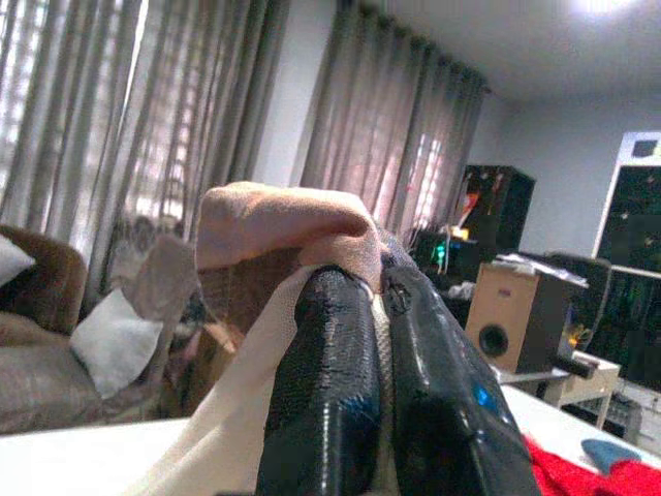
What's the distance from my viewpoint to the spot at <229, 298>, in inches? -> I'd say 4.9 inches.
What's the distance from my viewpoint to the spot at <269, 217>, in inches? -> I'd say 3.9 inches.
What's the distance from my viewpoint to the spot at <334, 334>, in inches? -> I'd say 2.6 inches.
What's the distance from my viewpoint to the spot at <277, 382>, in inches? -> I'd say 2.6 inches.
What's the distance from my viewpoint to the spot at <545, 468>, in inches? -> I'd say 27.1 inches.
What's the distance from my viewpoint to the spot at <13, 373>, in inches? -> I'd say 43.2 inches.
